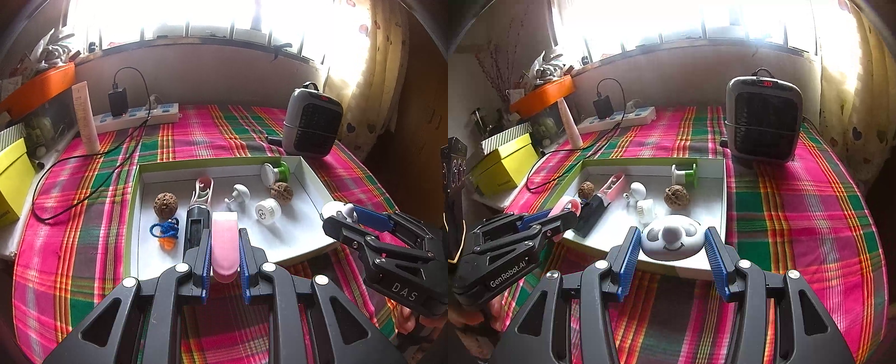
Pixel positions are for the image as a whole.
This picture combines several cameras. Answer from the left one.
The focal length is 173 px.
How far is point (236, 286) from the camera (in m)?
0.147
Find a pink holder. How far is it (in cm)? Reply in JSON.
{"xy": [225, 243], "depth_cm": 10.5}
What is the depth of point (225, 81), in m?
0.470
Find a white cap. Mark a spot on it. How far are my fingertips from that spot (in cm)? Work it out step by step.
Where the fingertips would meet: pixel (223, 235), depth: about 13.1 cm
White cap: pixel (268, 211), depth: about 18.3 cm
Forward = object depth - fingertip depth = 18.3 - 13.1 = 5.2 cm
Right of the fingertips: about 4.8 cm
Down from the fingertips: about -1.2 cm
Total distance = sqrt(forward^2 + right^2 + down^2) = sqrt(5.2^2 + 4.8^2 + (-1.2)^2) = 7.2 cm
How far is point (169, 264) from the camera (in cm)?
15.4
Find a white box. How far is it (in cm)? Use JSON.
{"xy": [314, 184], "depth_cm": 22.7}
